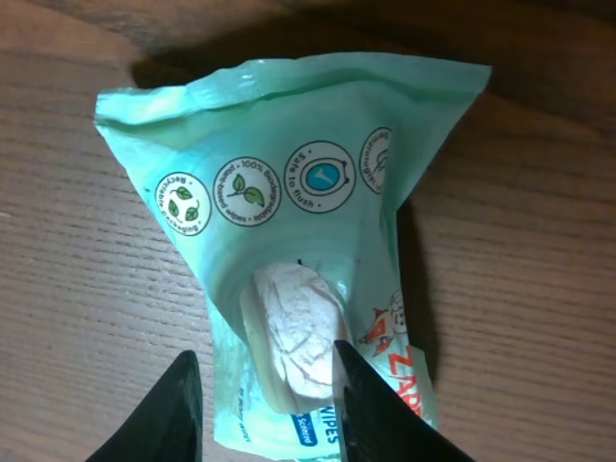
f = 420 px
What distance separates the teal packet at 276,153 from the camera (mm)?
Maybe 85 mm.

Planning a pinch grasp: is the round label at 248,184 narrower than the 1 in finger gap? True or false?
True

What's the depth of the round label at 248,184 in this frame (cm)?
Somewhere near 8.8 cm.

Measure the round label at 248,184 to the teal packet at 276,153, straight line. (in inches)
It's about 0.3 in.

